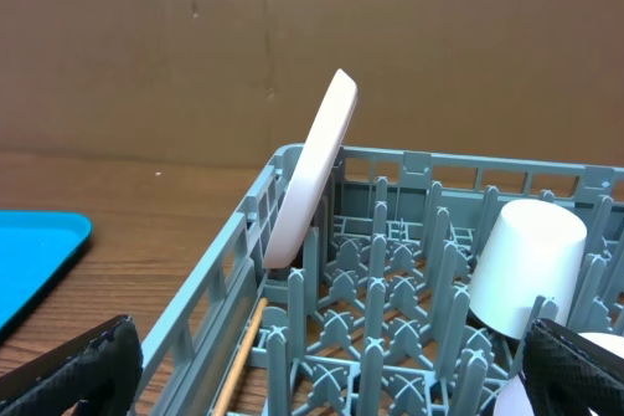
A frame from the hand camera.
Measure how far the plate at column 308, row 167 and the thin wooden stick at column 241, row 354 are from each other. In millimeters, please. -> Roughly 141 mm.
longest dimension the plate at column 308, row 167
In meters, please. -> Around 0.154 m long.
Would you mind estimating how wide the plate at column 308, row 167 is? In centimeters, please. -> Just about 2.4 cm.
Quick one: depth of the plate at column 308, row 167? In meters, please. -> 0.270 m or so.
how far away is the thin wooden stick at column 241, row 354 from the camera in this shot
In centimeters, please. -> The camera is 28.5 cm from the thin wooden stick at column 241, row 354.
